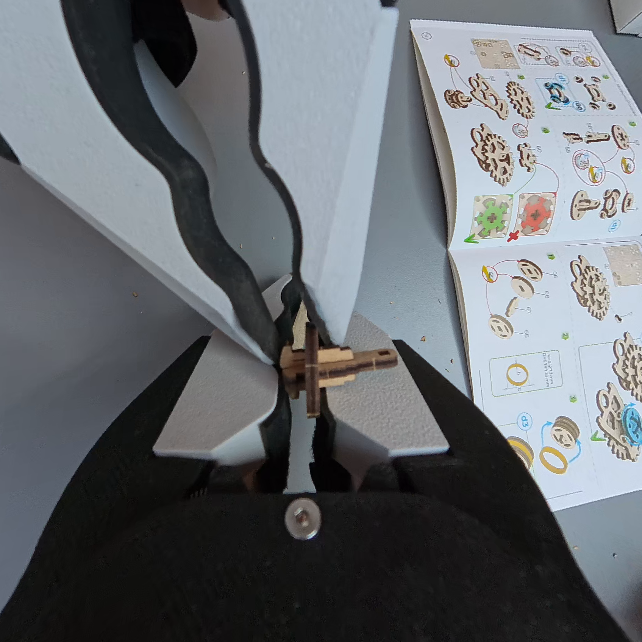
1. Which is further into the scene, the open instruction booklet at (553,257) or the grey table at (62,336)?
open instruction booklet
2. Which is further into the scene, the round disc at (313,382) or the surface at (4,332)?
surface at (4,332)
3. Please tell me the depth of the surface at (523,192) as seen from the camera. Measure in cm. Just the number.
17.8
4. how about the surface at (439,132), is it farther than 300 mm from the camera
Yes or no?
No.
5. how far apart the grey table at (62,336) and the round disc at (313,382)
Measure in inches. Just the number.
5.4
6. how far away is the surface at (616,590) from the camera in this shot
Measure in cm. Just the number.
18.9
